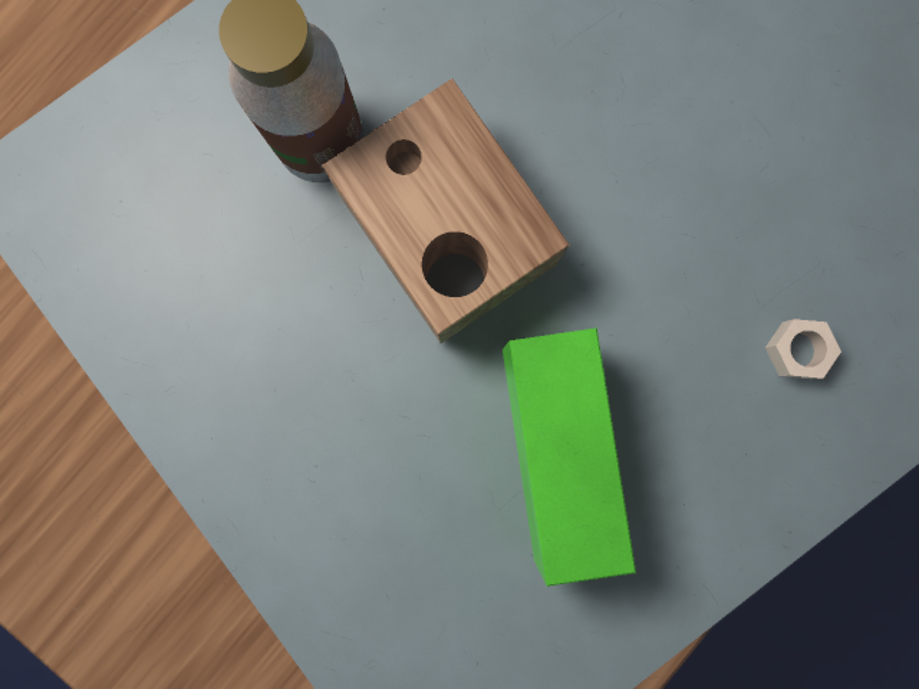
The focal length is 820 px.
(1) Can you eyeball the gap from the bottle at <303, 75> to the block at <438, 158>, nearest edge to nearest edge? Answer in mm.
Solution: ~7 mm
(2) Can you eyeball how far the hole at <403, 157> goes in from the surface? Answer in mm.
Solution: ~17 mm
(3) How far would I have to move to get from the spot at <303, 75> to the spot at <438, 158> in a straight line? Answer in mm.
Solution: ~69 mm
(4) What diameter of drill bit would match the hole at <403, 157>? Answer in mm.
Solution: ~15 mm
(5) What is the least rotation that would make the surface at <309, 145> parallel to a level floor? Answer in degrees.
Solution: ~90°
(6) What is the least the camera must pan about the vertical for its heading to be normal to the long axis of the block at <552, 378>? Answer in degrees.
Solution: ~82°
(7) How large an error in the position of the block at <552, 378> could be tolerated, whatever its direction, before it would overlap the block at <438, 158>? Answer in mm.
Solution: ~19 mm
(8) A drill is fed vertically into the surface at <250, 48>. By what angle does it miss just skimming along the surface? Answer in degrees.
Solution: ~90°
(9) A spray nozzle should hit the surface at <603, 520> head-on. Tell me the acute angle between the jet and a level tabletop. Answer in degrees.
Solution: ~90°
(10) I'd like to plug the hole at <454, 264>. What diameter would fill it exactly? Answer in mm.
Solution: ~27 mm
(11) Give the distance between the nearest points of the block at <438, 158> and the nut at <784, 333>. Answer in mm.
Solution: ~105 mm
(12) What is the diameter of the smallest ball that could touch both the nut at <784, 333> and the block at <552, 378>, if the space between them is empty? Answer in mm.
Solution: ~86 mm
